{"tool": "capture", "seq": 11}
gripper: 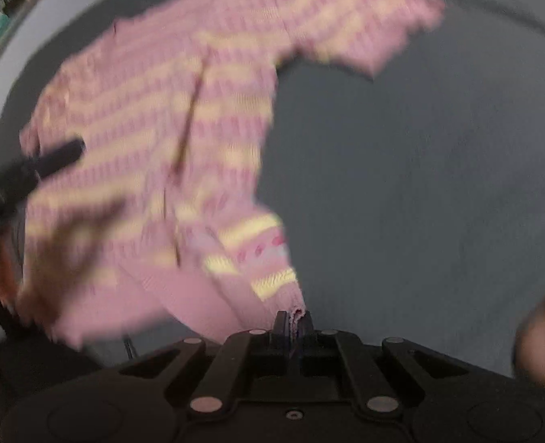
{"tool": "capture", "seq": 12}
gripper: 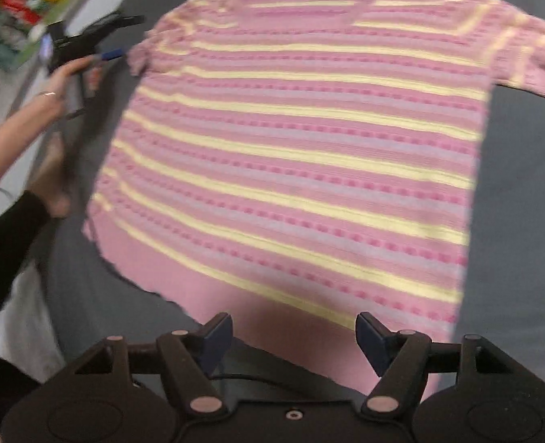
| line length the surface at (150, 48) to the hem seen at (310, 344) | 49.8 cm |
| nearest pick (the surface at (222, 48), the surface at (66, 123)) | The surface at (222, 48) |
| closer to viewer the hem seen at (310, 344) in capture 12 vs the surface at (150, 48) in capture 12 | The hem seen at (310, 344) in capture 12 |
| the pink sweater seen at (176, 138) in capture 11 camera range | 26.5 cm |
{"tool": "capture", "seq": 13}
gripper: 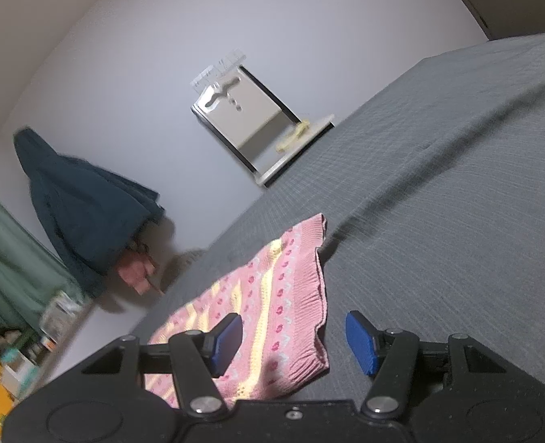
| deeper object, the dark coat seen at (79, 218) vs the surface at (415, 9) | The surface at (415, 9) |
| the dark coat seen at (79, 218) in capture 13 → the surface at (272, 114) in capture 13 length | 106.1 cm |
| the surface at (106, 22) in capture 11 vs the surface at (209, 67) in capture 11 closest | The surface at (209, 67) in capture 11 |
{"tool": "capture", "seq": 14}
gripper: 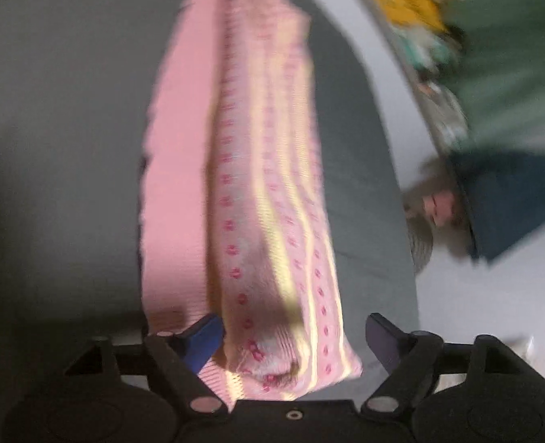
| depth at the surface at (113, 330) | 14.5 cm |
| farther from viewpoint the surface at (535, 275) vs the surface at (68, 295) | The surface at (535, 275) |
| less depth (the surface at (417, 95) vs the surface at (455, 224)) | The surface at (417, 95) |
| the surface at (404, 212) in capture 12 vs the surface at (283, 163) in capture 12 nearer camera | The surface at (404, 212) in capture 12 |
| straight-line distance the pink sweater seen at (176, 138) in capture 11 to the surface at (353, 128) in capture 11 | 15.7 cm |
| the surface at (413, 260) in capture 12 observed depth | 23.1 cm |
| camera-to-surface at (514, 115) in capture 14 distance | 101.2 cm |
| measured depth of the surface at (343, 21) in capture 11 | 25.3 cm |
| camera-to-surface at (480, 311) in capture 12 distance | 20.0 cm |
